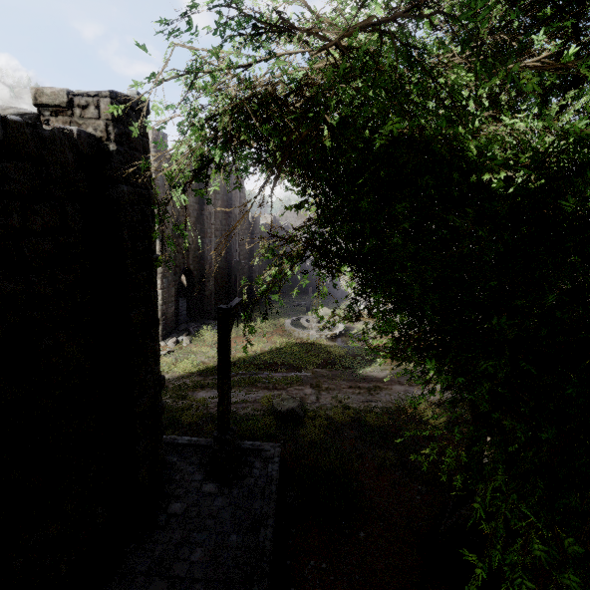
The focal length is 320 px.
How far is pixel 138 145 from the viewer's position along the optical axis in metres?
6.09

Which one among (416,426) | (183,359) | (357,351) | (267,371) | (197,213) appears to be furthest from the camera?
(197,213)

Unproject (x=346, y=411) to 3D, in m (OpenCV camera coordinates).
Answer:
(2.14, 4.86, 13.27)

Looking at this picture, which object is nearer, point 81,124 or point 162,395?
point 81,124

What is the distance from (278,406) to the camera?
13139 mm

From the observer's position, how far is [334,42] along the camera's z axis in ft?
6.18

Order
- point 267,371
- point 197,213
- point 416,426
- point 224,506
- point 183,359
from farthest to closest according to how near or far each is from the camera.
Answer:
1. point 197,213
2. point 183,359
3. point 267,371
4. point 416,426
5. point 224,506

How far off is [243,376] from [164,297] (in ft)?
25.7

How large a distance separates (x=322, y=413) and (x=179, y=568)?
730 centimetres

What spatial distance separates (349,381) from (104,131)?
13837 mm

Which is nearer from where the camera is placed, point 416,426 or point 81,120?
point 81,120

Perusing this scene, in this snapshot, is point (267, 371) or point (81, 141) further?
point (267, 371)

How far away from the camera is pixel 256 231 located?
32.4 meters

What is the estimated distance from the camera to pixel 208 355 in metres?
18.2

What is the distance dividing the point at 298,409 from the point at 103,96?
11538 millimetres

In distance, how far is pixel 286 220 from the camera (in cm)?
3740

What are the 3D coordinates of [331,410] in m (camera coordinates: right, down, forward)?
(1.52, 4.82, 13.28)

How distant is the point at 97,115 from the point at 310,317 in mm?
18602

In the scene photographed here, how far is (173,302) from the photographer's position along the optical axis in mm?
20606

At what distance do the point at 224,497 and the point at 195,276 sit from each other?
17.5m

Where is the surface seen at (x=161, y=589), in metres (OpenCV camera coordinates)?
(-2.56, 5.69, 6.02)

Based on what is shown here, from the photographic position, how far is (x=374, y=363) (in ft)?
58.0

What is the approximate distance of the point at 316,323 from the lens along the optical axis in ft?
73.9
